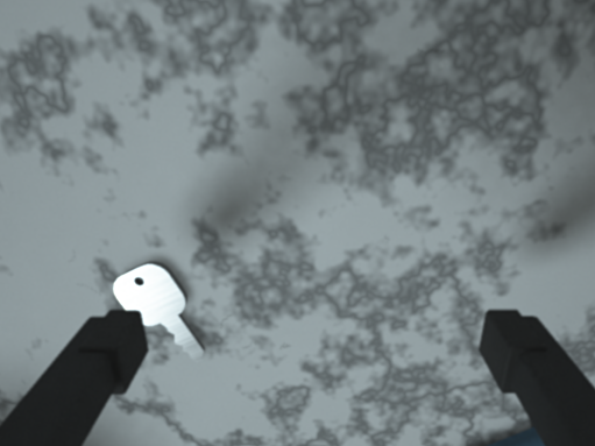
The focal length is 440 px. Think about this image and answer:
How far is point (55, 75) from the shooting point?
13.9cm

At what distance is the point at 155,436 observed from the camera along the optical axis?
19.0cm

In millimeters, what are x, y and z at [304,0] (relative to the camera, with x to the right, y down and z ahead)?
(2, -63, 127)

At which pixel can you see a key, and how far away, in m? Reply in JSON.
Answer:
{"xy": [160, 302], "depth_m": 0.161}

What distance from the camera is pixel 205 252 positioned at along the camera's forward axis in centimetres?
15.7

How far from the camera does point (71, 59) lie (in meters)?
0.137

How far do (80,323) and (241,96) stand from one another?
107 mm

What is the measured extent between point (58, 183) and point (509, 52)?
0.149 meters

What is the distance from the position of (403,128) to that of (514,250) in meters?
0.059

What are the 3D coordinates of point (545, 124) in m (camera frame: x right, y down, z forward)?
(0.077, -0.031, 0.134)

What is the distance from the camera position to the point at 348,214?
0.149m

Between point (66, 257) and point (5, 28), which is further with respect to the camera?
point (66, 257)

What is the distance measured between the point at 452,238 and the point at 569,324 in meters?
0.059

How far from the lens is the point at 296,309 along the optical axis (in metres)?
0.163

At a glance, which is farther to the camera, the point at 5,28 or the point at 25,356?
the point at 25,356

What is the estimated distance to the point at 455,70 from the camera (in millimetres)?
130

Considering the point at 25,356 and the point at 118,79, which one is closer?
the point at 118,79

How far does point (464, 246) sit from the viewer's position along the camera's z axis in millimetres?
150
